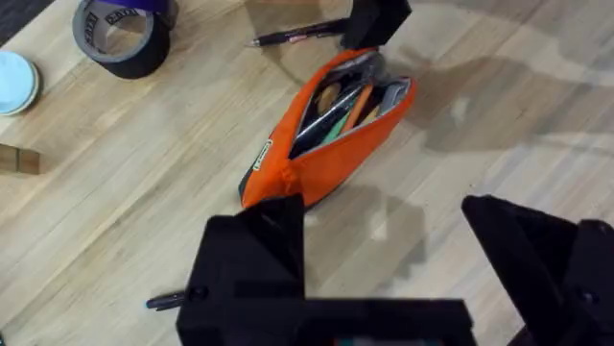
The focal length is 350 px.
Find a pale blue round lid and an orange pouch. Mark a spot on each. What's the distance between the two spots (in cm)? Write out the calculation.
Pale blue round lid: at (17, 78), depth ≈ 42.7 cm
Orange pouch: at (280, 177), depth ≈ 33.0 cm
Gap across the image ≈ 34.9 cm
Depth gap = 42.7 − 33.0 = 9.7 cm
Total distance = √(gap across the image² + depth gap²) = √(34.9² + 9.7²) = 36.2 cm
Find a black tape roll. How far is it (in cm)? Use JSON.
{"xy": [132, 63], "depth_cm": 40.6}
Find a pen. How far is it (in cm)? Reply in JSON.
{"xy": [331, 28], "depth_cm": 44.2}
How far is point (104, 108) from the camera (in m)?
0.435
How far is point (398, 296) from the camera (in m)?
0.407
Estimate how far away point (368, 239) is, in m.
0.415
